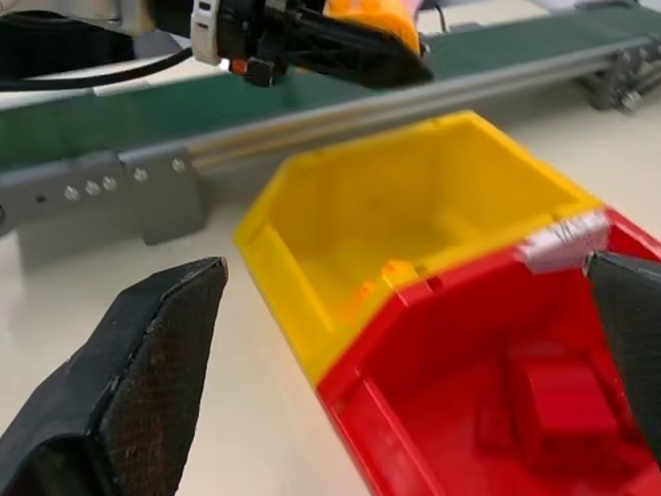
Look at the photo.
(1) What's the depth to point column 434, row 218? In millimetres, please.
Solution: 380 mm
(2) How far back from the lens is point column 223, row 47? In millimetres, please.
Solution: 292 mm
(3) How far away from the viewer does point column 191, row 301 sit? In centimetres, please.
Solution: 8.6 cm
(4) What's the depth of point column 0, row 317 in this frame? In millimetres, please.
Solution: 323 mm
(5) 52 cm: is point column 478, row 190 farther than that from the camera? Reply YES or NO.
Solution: NO
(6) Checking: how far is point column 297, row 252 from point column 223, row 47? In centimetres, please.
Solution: 13.2 cm
